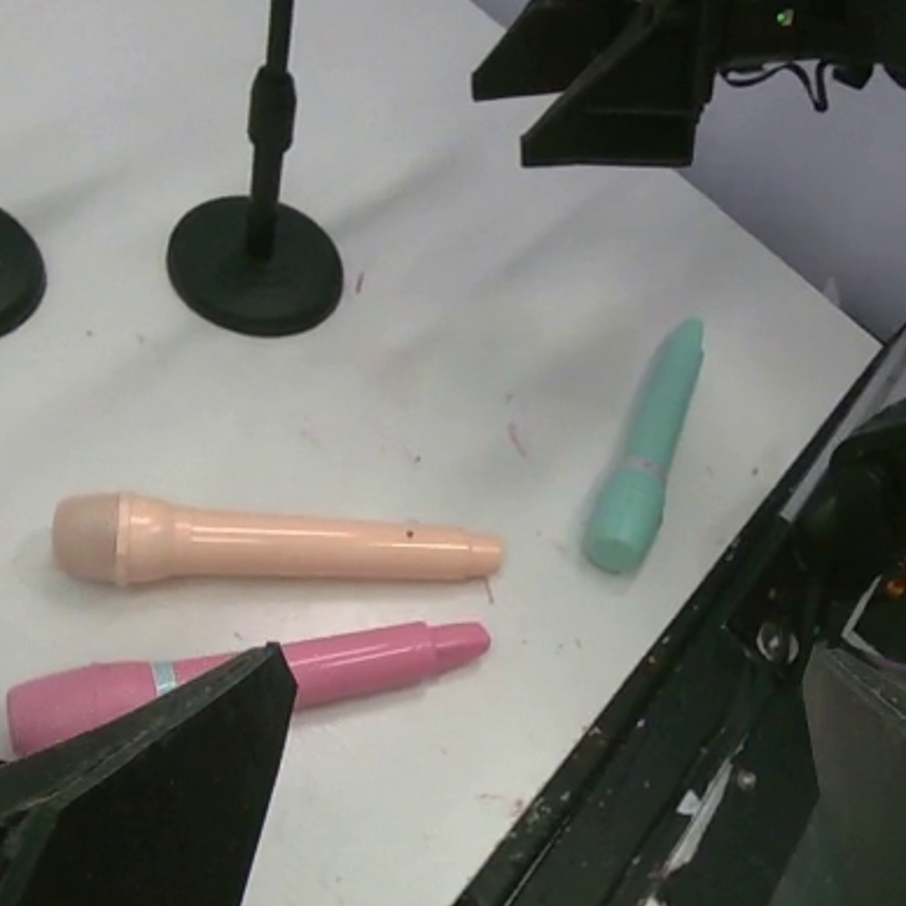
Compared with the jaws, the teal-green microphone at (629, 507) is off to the right.
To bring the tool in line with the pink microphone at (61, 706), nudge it left.
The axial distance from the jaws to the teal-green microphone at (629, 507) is 0.31 metres.
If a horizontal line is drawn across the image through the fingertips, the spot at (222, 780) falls below it.
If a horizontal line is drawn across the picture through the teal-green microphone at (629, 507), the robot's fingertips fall below it.
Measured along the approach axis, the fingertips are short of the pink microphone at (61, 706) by 0.13 metres.
